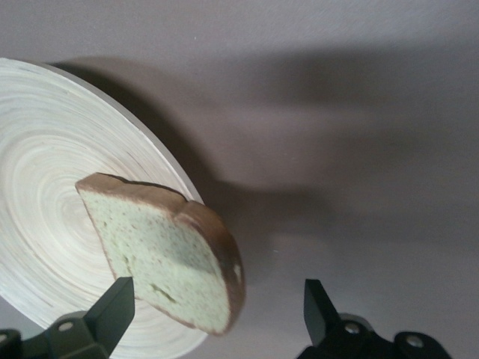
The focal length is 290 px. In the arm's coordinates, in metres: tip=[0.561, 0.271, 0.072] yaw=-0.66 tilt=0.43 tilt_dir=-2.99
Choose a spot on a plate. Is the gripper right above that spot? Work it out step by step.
Plate: at (65, 131)
Spot straight below the gripper: (232, 266)
Gap right in the image ≈ -0.149 m
Gap up in the image ≈ 0.065 m
Image right, in the arm's axes = (cos(yaw), sin(yaw)) = (cos(-0.66), sin(-0.66)) = (0.790, -0.613)
Image up, in the arm's axes = (-sin(yaw), cos(yaw)) = (0.613, 0.790)
Move = gap right · image right + gap up · image up = -0.149 · (0.790, -0.613) + 0.065 · (0.613, 0.790) = (-0.078, 0.143) m
Goal = tip + move = (0.561, 0.271) + (-0.078, 0.143) = (0.483, 0.414) m
Length of the move = √((-0.078)² + 0.143²) = 0.163 m
Lined up (within 0.02 m)? 0.163 ≥ 0.02, so no
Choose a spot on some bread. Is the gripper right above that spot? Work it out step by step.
Bread: at (163, 239)
Spot straight below the gripper: (232, 266)
Gap right in the image ≈ -0.051 m
Gap up in the image ≈ 0.006 m
Image right, in the arm's axes = (cos(yaw), sin(yaw)) = (cos(-0.66), sin(-0.66)) = (0.790, -0.613)
Image up, in the arm's axes = (-sin(yaw), cos(yaw)) = (0.613, 0.790)
Move = gap right · image right + gap up · image up = -0.051 · (0.790, -0.613) + 0.006 · (0.613, 0.790) = (-0.037, 0.036) m
Goal = tip + move = (0.561, 0.271) + (-0.037, 0.036) = (0.524, 0.307) m
Length of the move = √((-0.037)² + 0.036²) = 0.052 m
Lined up (within 0.02 m)? 0.052 ≥ 0.02, so no
